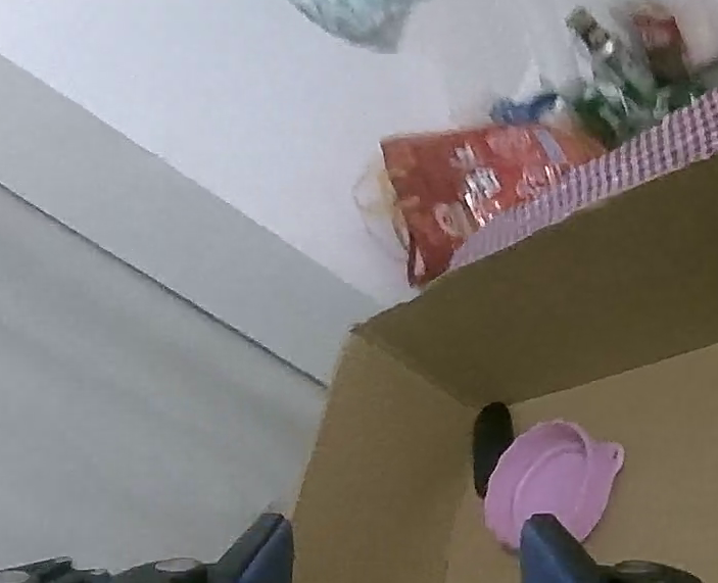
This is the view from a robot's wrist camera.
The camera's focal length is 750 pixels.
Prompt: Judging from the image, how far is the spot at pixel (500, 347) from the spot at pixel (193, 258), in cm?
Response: 89.5 cm

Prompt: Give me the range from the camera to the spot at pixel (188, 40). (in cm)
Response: 122.5 cm

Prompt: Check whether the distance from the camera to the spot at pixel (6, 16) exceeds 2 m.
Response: No

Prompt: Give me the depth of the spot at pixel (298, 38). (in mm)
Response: 1416 mm

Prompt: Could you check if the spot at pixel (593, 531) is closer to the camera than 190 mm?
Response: No

